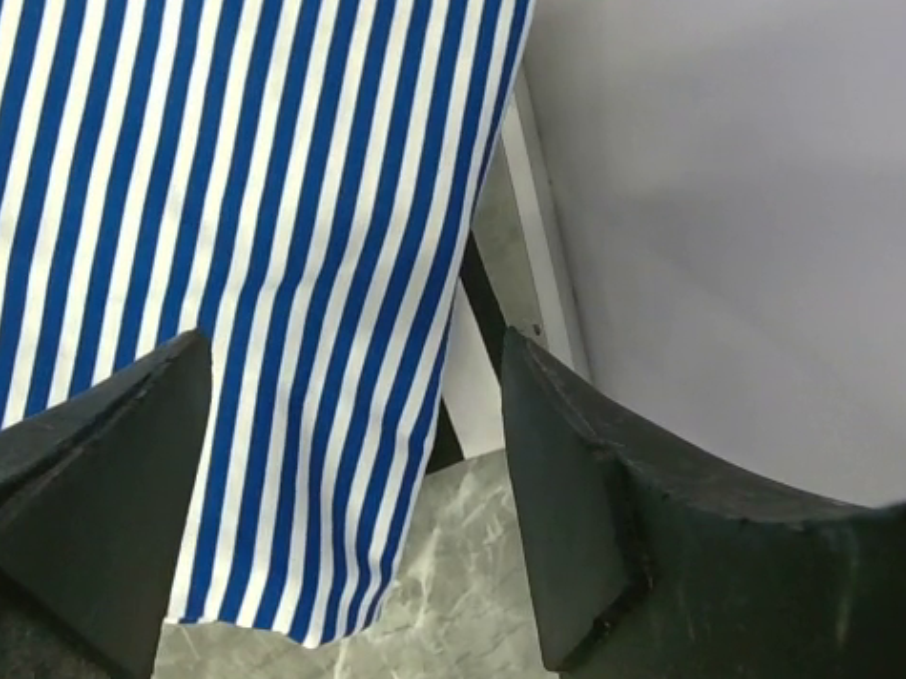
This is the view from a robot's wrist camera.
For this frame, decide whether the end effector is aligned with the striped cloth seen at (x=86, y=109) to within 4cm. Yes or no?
no
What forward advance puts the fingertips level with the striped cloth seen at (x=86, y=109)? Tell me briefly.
Approximately 8.2cm.
